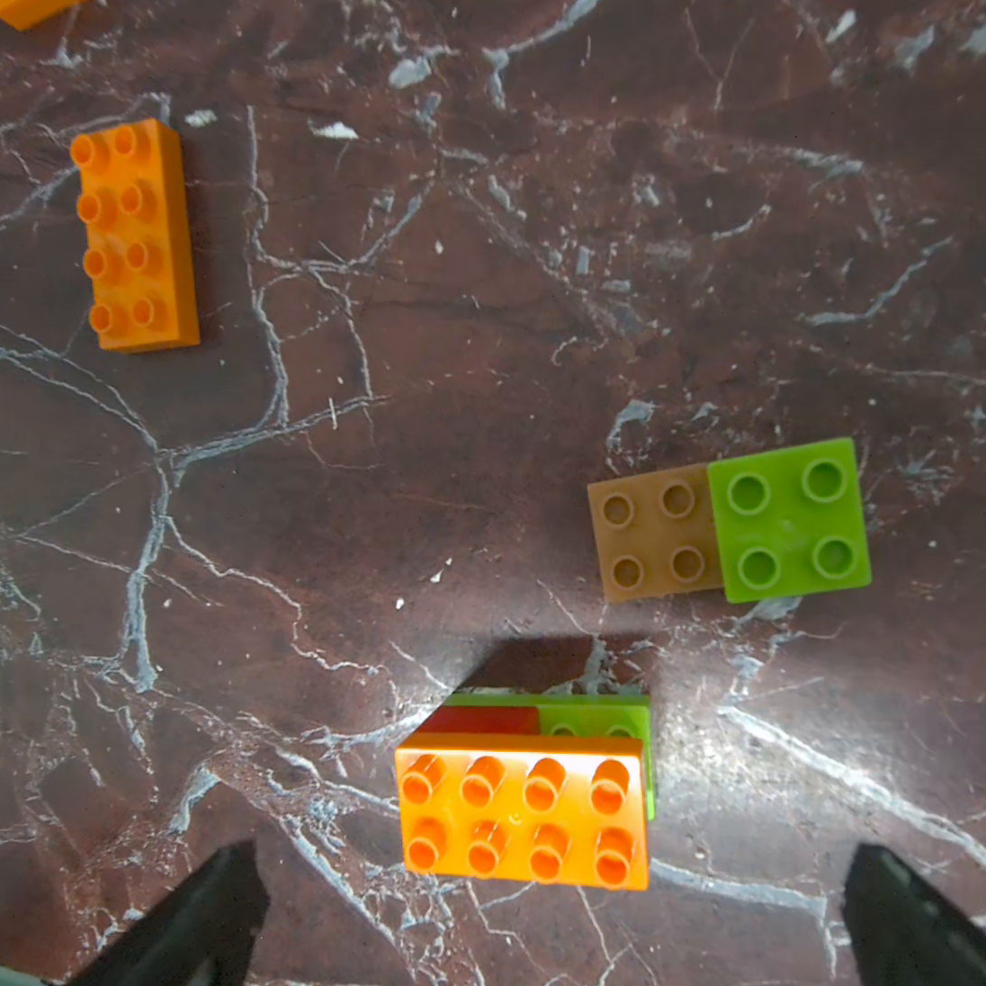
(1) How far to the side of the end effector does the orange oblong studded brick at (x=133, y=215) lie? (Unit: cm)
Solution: Left: 13.2 centimetres
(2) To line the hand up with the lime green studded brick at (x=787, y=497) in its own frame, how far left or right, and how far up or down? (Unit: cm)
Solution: Right: 5.4 centimetres, then up: 3.2 centimetres
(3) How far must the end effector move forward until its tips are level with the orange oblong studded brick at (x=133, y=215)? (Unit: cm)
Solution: Roughly 14.7 centimetres
